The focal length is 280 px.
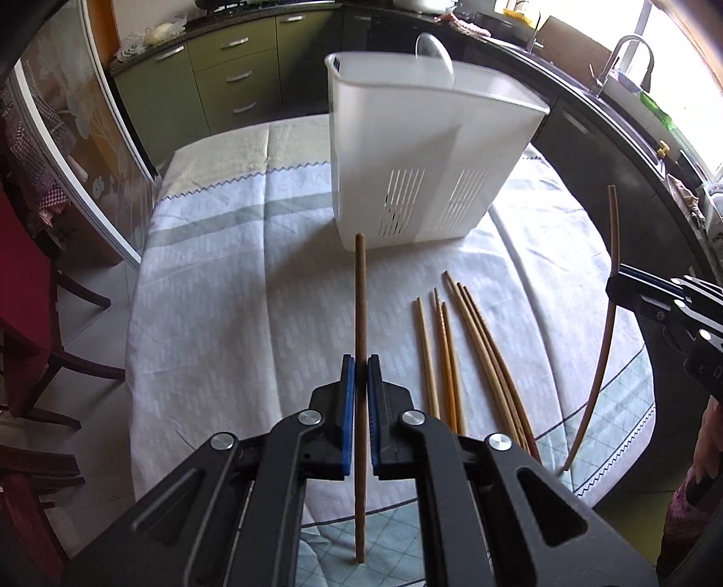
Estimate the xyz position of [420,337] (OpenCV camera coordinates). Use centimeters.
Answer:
(4.9, 3.3, 21.8)

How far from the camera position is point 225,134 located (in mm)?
323

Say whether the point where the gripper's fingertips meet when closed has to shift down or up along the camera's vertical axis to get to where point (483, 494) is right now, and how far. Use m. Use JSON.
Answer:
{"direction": "down", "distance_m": 0.020}

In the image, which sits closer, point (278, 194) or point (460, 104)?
point (460, 104)

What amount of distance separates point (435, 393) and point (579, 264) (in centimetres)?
25.9

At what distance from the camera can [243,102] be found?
121.1 cm

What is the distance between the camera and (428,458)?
0.062 metres

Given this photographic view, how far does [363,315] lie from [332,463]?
75 millimetres

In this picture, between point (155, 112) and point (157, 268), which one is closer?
point (157, 268)

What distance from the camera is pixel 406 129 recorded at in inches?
5.16

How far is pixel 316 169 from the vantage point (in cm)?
29.2

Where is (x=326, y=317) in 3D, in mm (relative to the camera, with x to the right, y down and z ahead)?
(-26, 17, 220)

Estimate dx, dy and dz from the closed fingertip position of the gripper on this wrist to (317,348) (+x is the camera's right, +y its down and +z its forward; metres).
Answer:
(-0.032, 0.005, 0.079)

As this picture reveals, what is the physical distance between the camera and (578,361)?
21.5cm

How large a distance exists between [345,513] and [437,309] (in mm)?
180

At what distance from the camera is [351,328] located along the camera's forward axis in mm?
218

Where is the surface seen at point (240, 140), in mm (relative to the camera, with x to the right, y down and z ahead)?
(-164, -216, 316)

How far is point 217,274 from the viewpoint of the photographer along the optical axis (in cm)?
22.9

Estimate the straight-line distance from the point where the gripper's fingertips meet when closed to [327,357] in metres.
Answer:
0.081

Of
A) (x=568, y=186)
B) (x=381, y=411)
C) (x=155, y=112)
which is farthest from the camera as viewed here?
(x=155, y=112)

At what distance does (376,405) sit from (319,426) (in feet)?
0.069

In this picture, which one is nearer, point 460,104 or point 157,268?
point 460,104

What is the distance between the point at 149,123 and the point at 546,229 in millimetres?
1717

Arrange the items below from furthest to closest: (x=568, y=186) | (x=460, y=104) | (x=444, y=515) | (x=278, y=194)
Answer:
(x=568, y=186)
(x=278, y=194)
(x=460, y=104)
(x=444, y=515)

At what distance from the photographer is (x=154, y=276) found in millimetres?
223

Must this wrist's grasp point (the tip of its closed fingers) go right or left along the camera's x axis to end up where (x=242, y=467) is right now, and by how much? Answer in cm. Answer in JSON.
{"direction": "left", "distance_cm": 3.2}

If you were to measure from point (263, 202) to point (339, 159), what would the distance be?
5.69 inches
